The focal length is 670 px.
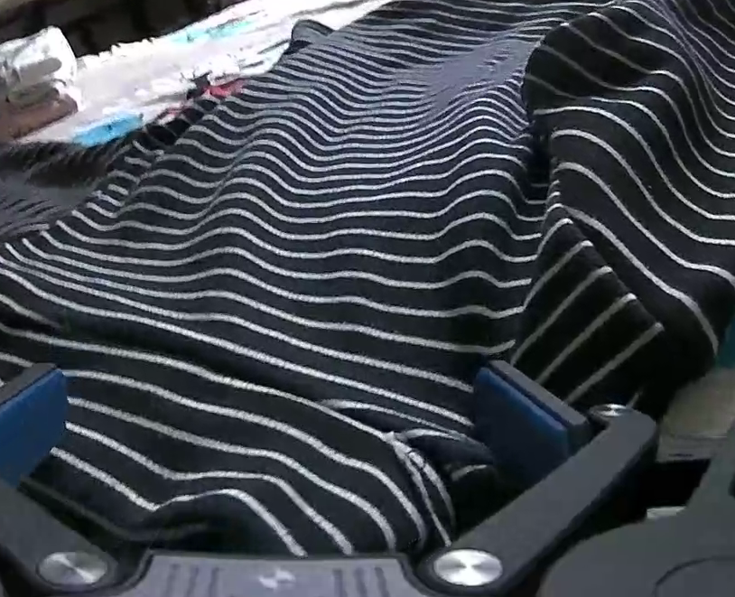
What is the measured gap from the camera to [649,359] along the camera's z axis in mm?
135

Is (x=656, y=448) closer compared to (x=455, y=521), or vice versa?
(x=656, y=448)

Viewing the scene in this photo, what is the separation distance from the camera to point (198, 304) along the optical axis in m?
0.190

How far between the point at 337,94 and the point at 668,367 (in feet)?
0.803

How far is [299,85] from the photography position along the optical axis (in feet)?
1.096

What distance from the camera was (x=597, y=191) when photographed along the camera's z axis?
16.6 centimetres

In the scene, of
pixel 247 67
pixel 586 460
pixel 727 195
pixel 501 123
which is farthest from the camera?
pixel 247 67

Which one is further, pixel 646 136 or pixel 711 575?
pixel 646 136

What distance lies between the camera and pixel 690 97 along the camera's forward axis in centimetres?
19.4

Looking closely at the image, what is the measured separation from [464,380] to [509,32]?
294 mm

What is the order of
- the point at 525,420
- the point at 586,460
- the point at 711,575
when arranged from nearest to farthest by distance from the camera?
the point at 711,575 → the point at 586,460 → the point at 525,420

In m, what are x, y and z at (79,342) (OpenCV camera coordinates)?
(-0.080, 0.014, 0.176)

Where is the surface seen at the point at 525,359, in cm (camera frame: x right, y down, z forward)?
(3.6, 1.5, 15.3)

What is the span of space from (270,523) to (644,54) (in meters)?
0.196

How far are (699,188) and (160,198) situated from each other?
0.203 m

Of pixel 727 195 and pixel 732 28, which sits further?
pixel 732 28

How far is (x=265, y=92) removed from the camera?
32.1 centimetres

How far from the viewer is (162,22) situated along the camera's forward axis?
6.952 ft

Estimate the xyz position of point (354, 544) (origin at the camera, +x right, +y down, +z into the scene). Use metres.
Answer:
(-0.001, 0.044, 0.116)

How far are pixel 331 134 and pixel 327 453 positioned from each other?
0.190m

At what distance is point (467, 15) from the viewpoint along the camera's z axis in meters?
0.401

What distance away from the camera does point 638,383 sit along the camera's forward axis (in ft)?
0.447
